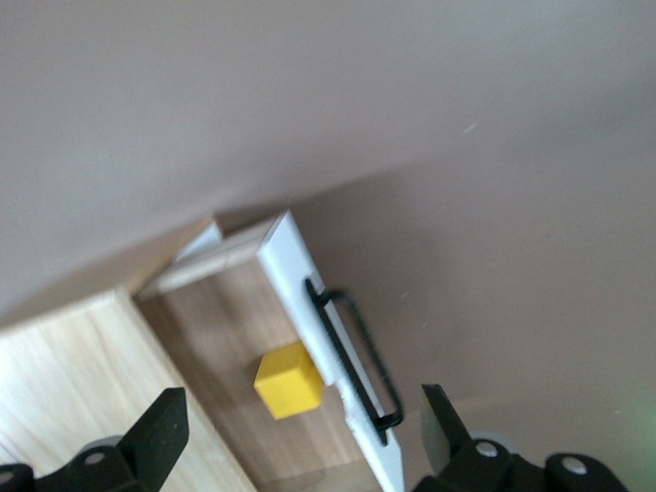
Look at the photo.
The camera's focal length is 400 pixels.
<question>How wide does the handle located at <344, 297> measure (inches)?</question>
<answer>The handle located at <344, 297>: about 1.4in.</answer>
